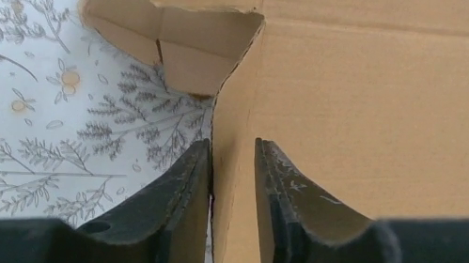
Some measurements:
Input: The box at column 433, row 75, left or right of the fingertips, and how much?
1) 4 inches to the right
2) 4 inches to the left
Output: 1
Input: Ignoring left-right and up-down, how far ahead of the fingers along the tool axis is the box at column 433, row 75?
1) 1 inch
2) 2 inches
Output: 2
